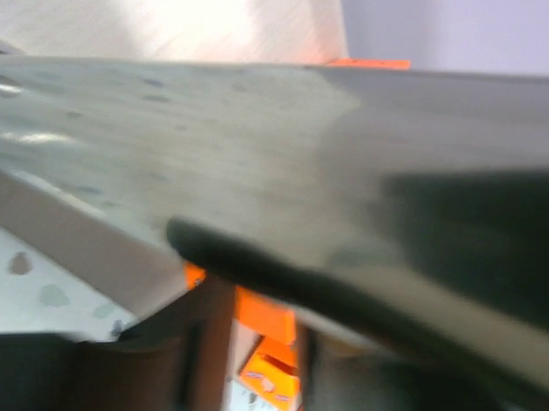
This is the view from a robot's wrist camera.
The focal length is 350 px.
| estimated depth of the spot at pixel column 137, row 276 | 0.130 m |
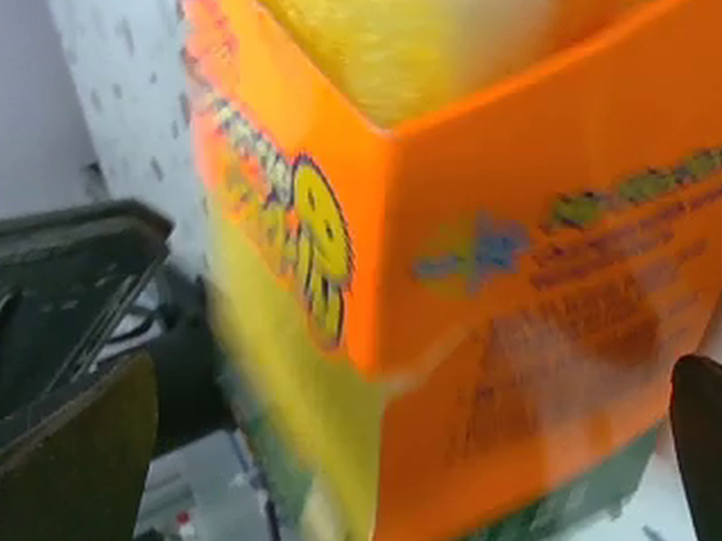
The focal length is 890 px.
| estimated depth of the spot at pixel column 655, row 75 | 0.100 m |
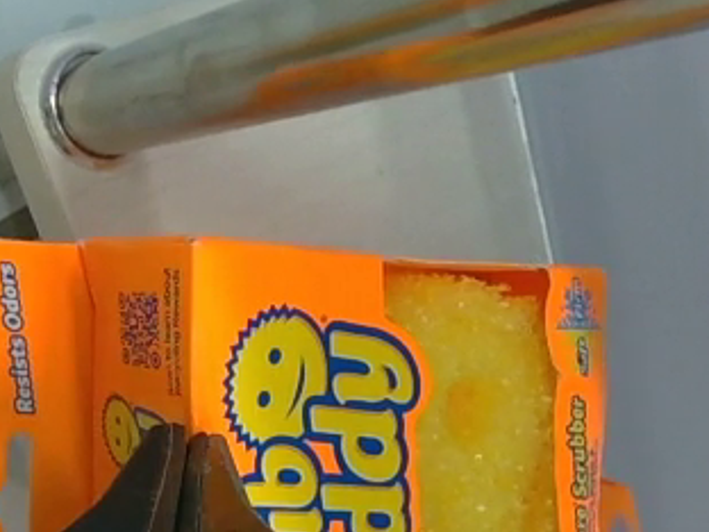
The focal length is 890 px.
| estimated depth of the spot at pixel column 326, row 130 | 0.277 m |
